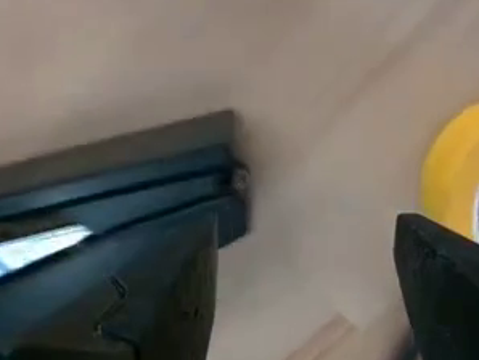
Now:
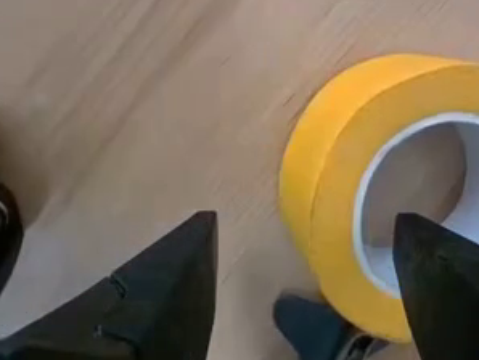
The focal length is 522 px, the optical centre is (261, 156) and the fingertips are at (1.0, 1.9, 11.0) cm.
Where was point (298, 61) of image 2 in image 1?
[444, 93]
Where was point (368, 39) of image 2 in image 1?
out of view
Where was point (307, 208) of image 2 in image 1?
[442, 195]
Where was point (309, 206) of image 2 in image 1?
[443, 194]
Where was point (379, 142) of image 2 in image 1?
out of view
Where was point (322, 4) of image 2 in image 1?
[460, 60]
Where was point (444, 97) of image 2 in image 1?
out of view
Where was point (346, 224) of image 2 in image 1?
[469, 211]
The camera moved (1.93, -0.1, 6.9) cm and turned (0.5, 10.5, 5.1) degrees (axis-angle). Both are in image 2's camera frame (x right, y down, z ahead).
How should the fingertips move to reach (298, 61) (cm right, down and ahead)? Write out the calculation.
Match in image 1: (444, 93)
Lens distortion: small
Without the rotation = (444, 93) rotated by (-0.5, -10.5, -5.1) degrees = (336, 89)
Shift in x = 336 - 298 = 38 px
Pixels from centre = 336 - 261 = 75 px
Depth = (focal length × move right - pixels from centre × move ahead) / shift = (522 × 1.93 - 75 × 6.9) / 38 = (1007.46 - 517.5) / 38 = 489.96 / 38 = 12.9 cm
Right of the camera = (x - centre x) × depth / focal length = (298 - 261) × 12.9 / 522 = 0.9 cm
Down from the camera = (y - centre y) × depth / focal length = (61 - 156) × 12.9 / 522 = -2.3 cm
From the fingertips = (right, down, depth) - fingertips = (0.9, -2.3, 12.9) - (1.0, 1.9, 11.0) = (-0.1, -4.2, 1.9) cm
Would the fingertips close on that exact spot? no
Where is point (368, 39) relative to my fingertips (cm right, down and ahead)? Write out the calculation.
Match in image 1: out of view, so can't triangulate
Estimated depth ≈ 12.8 cm
Right of the camera = (x - centre x) × depth / focal length = (368 - 261) × 12.8 / 522 = 2.6 cm
Down from the camera = (y - centre y) × depth / focal length = (39 - 156) × 12.8 / 522 = -2.9 cm
From the fingertips = (right, down, depth) - fingertips = (2.6, -2.9, 12.8) - (1.0, 1.9, 11.0) = (1.6, -4.8, 1.8) cm
Would the fingertips close on that exact spot? no
